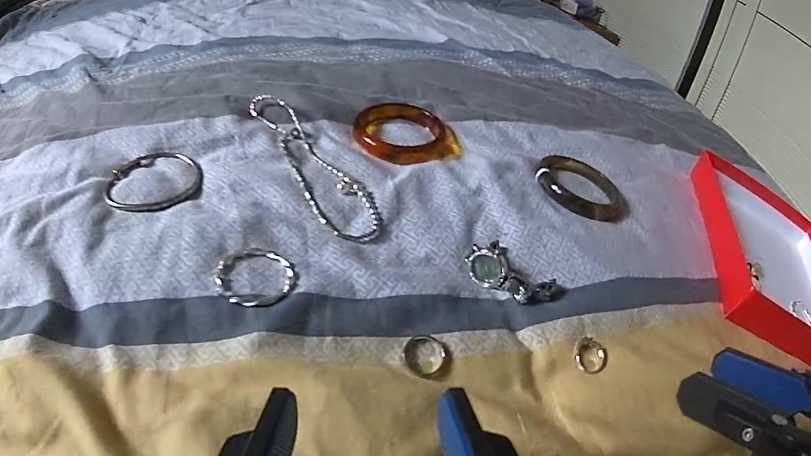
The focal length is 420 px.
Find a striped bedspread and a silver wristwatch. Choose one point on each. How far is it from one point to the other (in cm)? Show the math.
Striped bedspread: pixel (29, 345), depth ≈ 16.4 cm
Silver wristwatch: pixel (486, 264), depth ≈ 23.8 cm
Offset in the image plane ≈ 24.7 cm
Depth offset = 23.8 - 16.4 = 7.4 cm
Distance = √(offset in the image plane² + depth offset²) = √(24.7² + 7.4²) = 25.8 cm
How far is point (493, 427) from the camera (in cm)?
17.3
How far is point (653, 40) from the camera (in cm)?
117.3
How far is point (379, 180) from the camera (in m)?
0.277
